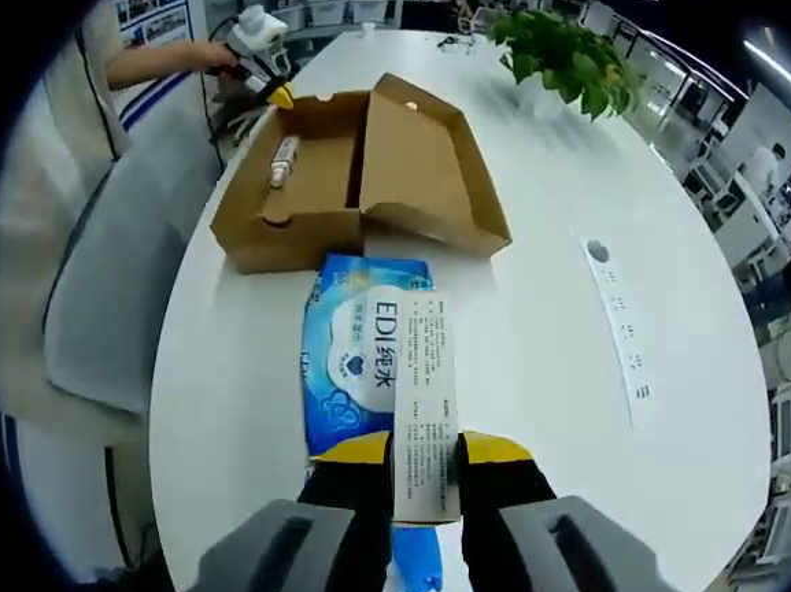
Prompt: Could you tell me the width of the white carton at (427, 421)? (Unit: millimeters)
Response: approx. 27 millimeters

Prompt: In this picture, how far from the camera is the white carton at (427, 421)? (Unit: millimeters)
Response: approx. 116 millimeters

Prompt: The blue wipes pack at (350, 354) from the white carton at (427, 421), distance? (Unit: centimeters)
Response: approx. 12.9 centimeters

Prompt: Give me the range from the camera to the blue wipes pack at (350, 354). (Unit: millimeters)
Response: approx. 228 millimeters

